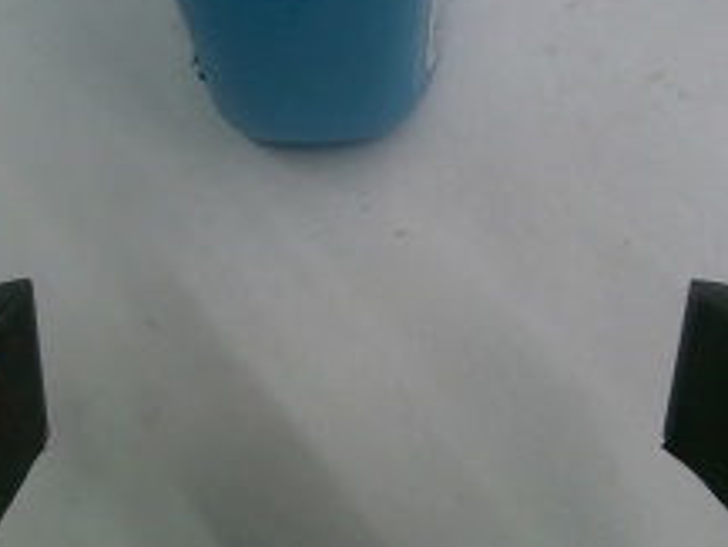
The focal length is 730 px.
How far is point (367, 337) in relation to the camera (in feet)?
0.443

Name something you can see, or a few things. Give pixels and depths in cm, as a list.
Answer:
- bottle (300,8): 10.6 cm

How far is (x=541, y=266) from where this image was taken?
139 millimetres

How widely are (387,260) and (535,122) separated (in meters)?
0.040

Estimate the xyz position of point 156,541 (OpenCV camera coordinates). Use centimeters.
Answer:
(-3.7, 4.7, 12.5)

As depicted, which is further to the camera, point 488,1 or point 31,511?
point 488,1

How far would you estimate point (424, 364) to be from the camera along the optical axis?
0.439 feet

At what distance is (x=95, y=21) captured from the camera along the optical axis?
152mm

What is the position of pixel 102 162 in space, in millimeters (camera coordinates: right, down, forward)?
(-53, -23, 144)

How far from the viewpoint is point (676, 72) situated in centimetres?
14.9

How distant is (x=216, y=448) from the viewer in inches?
5.10

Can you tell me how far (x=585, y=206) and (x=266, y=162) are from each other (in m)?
0.061

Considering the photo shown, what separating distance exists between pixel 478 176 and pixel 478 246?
0.014m

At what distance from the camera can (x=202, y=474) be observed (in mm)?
129

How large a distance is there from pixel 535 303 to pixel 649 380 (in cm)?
2.3

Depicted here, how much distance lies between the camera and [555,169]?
0.143m

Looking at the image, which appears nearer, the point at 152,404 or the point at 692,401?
the point at 692,401

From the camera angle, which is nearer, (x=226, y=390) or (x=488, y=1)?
(x=226, y=390)
